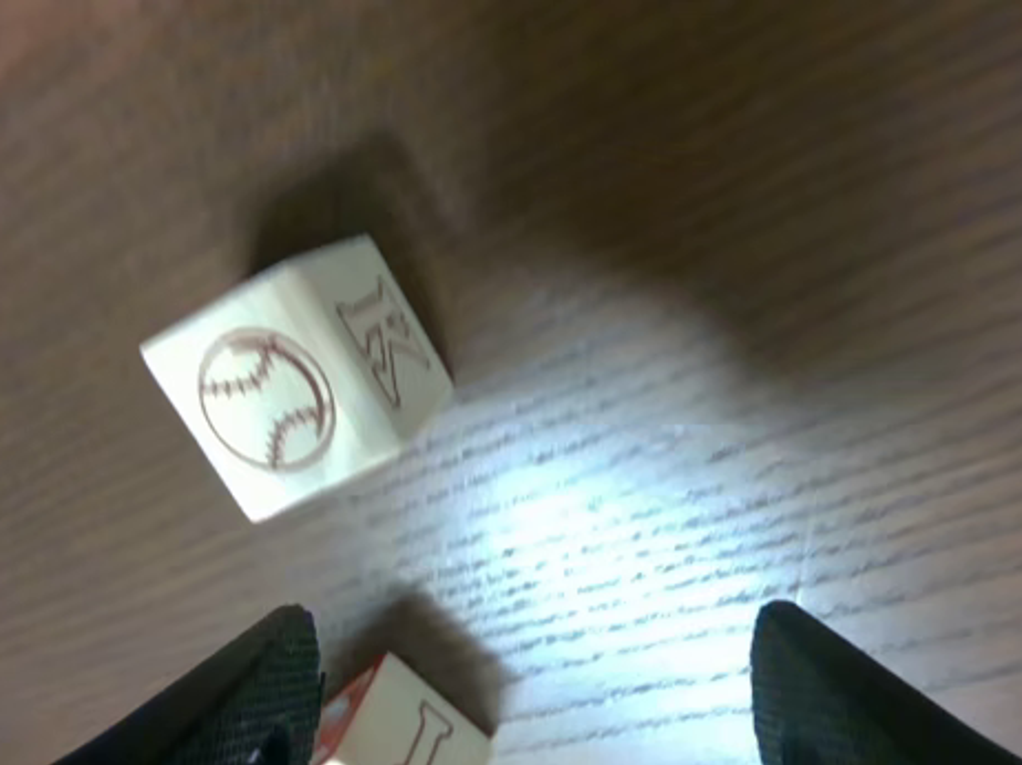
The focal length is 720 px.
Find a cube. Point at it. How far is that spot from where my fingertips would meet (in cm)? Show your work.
Where the fingertips would meet: pixel (524, 658), depth: about 9.5 cm
Cube: pixel (299, 368), depth: about 9.9 cm
Forward = object depth - fingertip depth = 9.9 - 9.5 = 0.4 cm
Right of the fingertips: about -3.1 cm
Down from the fingertips: about -3.8 cm
Distance = sqrt(forward^2 + right^2 + down^2) = sqrt(0.4^2 + (-3.1)^2 + (-3.8)^2) = 4.9 cm
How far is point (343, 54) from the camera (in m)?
0.112
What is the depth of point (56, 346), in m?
0.140
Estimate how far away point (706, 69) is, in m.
0.104
